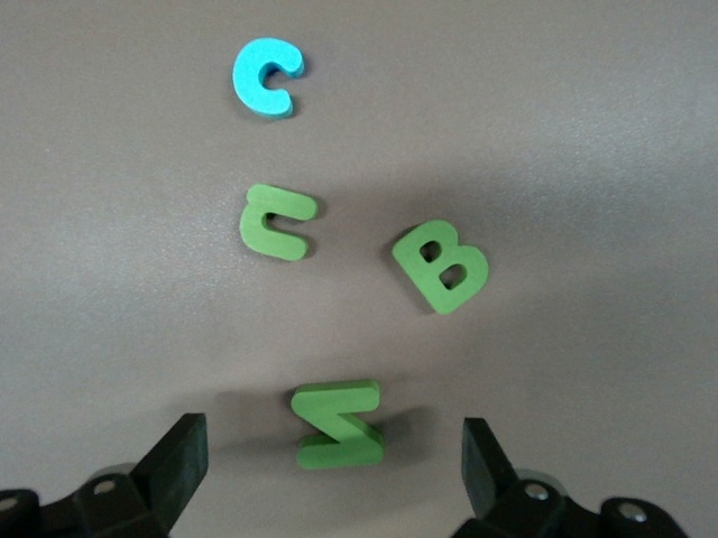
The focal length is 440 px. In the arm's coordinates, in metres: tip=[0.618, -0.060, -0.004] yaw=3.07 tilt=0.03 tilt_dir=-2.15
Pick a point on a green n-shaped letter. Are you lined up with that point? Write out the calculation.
Green n-shaped letter: pixel (350, 443)
Where the gripper would land: (335, 437)
Gap right in the picture: about 0.006 m
Gap up in the picture: about 0.000 m
Picture right, in the arm's axes = (cos(yaw), sin(yaw)) = (cos(3.07), sin(3.07)) = (-0.997, 0.072)
Picture up, in the arm's axes = (-sin(yaw), cos(yaw)) = (-0.072, -0.997)
Move = gap right * picture right + gap up * picture up = 0.006 * (-0.997, 0.072) + 0.000 * (-0.072, -0.997) = (-0.006, 0.000) m
Goal = tip + move = (0.618, -0.060) + (-0.006, 0.000) = (0.612, -0.060) m
Length of the move = sqrt((-0.006)^2 + 0.000^2) = 0.006 m
Lined up (within 0.02 m)? 0.006 < 0.02, so yes
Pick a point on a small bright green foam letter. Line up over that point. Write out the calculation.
Small bright green foam letter: pixel (438, 234)
Where the gripper would land: (335, 437)
Gap right in the picture: about 0.038 m
Gap up in the picture: about 0.075 m
Picture right, in the arm's axes = (cos(yaw), sin(yaw)) = (cos(3.07), sin(3.07)) = (-0.997, 0.072)
Picture up, in the arm's axes = (-sin(yaw), cos(yaw)) = (-0.072, -0.997)
Move = gap right * picture right + gap up * picture up = 0.038 * (-0.997, 0.072) + 0.075 * (-0.072, -0.997) = (-0.043, -0.072) m
Goal = tip + move = (0.618, -0.060) + (-0.043, -0.072) = (0.575, -0.132) m
Length of the move = sqrt((-0.043)^2 + (-0.072)^2) = 0.084 m
Lined up before the move (within 0.02 m)? 0.084 >= 0.02, so no
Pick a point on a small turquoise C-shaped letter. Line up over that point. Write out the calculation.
Small turquoise C-shaped letter: pixel (265, 55)
Where the gripper would land: (335, 437)
Gap right in the picture: about -0.020 m
Gap up in the picture: about 0.136 m
Picture right, in the arm's axes = (cos(yaw), sin(yaw)) = (cos(3.07), sin(3.07)) = (-0.997, 0.072)
Picture up, in the arm's axes = (-sin(yaw), cos(yaw)) = (-0.072, -0.997)
Move = gap right * picture right + gap up * picture up = -0.020 * (-0.997, 0.072) + 0.136 * (-0.072, -0.997) = (0.010, -0.137) m
Goal = tip + move = (0.618, -0.060) + (0.010, -0.137) = (0.628, -0.197) m
Length of the move = sqrt(0.010^2 + (-0.137)^2) = 0.137 m
Lined up before the move (within 0.02 m)? 0.137 >= 0.02, so no
